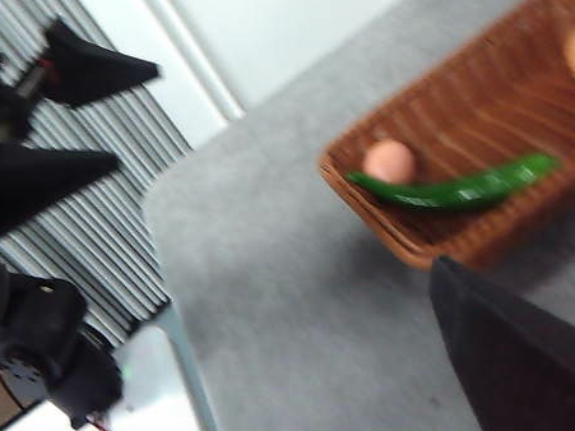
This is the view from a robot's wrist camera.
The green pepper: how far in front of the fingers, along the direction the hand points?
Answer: Approximately 29.3 cm.
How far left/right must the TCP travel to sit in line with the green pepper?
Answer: 20.5 cm to the right, more or less.
